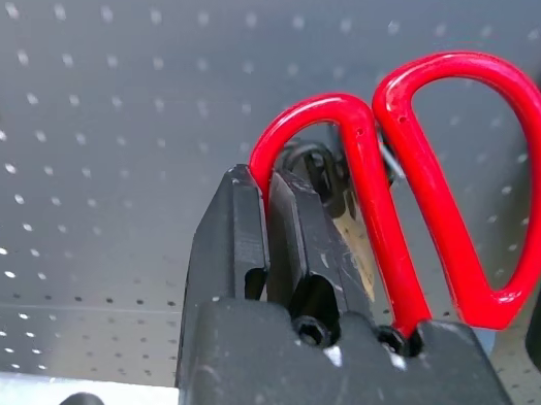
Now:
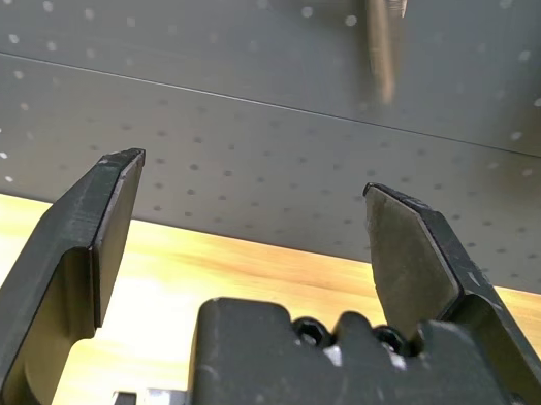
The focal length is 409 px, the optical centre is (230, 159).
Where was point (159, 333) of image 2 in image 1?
out of view
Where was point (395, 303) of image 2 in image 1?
on the gripper
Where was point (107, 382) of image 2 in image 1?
out of view
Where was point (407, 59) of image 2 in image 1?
hidden
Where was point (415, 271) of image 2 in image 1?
on the gripper
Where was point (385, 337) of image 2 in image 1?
on the gripper
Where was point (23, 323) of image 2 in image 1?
on the gripper
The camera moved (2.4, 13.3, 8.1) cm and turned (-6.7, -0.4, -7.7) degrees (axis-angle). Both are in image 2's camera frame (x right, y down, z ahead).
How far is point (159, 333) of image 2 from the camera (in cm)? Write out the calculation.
In image 1: out of view, so can't triangulate
Depth by eye ≈ 25.5 cm
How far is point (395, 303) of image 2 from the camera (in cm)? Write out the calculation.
In image 1: it moves with the camera, so can't triangulate
Depth by eye ≈ 9.9 cm
